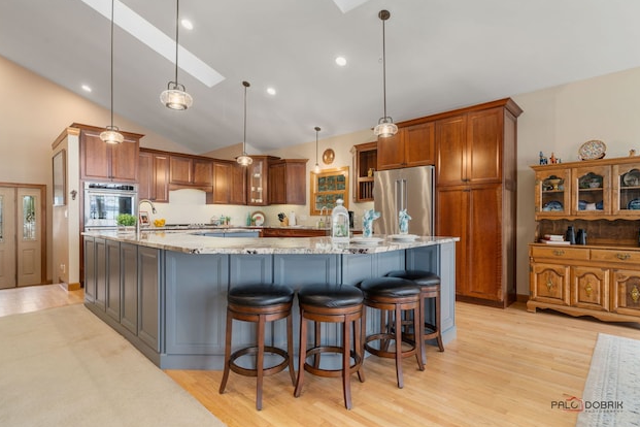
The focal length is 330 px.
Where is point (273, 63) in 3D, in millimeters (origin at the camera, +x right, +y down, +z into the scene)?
(-651, -2105, 4579)

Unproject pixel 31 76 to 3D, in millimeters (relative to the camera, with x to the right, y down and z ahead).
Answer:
(-5429, -2568, 6141)

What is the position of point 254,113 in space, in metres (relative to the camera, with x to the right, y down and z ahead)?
(-1.24, -1.87, 6.14)

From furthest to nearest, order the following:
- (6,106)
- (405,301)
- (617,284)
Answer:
(6,106) > (617,284) > (405,301)

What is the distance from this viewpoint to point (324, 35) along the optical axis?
388 cm

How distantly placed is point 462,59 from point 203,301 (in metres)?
3.83

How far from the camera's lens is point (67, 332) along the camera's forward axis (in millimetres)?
3269

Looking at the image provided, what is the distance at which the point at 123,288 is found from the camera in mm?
3142

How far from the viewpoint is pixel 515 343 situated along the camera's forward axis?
2.97 metres

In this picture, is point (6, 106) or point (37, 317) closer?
point (37, 317)

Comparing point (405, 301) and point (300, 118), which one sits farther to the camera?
point (300, 118)

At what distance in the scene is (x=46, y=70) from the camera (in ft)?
19.8

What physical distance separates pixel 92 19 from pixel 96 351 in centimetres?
441

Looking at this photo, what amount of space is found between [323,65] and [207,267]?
3.21 m

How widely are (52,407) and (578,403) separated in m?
3.23

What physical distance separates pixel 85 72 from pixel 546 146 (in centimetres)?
745

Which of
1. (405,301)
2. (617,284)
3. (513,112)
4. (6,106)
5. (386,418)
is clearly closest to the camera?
(386,418)

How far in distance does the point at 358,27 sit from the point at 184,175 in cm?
481

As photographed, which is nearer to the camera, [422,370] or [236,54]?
[422,370]

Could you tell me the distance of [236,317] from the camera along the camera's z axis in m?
2.05

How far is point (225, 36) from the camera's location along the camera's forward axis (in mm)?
4240

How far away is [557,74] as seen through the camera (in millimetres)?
3918

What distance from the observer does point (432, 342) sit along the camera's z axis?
9.79 ft
